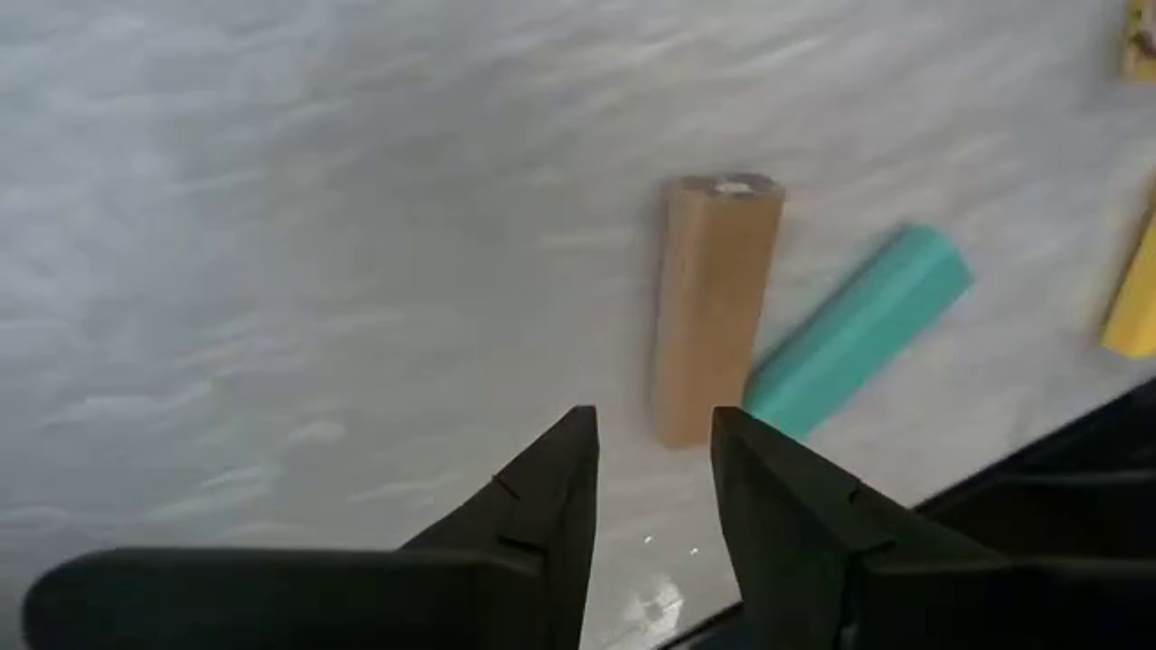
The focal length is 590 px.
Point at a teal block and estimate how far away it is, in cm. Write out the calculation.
Position in the image: (913, 278)
Endpoints: (825, 302), (884, 364)
Size in the image = √((884 − 825)² + (364 − 302)²) = 86 px
Actual size ≈ 2.4 cm
Depth = focal length × actual size ÷ size in the image = 590 × 2.4 ÷ 86 = 16.5 cm
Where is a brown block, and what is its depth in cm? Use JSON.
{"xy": [725, 208], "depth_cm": 12.8}
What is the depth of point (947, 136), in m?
0.153
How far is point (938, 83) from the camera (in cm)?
14.3
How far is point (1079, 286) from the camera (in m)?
0.205
